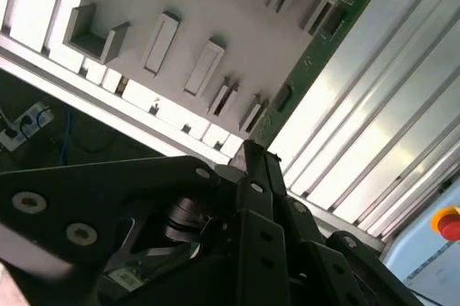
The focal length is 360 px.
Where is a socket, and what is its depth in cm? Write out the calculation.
Location: (30, 128)
Edge pixels: (18, 118), (33, 135)
Apparent span = sqrt((33 - 18)^2 + (135 - 118)^2) = 23 px
Actual span ≈ 7.6 cm
Distance from the camera = focal length * actual span / apparent span = 360 * 7.6 / 23 = 119.0 cm
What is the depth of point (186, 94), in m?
0.35
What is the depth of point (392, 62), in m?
0.35
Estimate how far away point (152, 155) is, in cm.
133.5
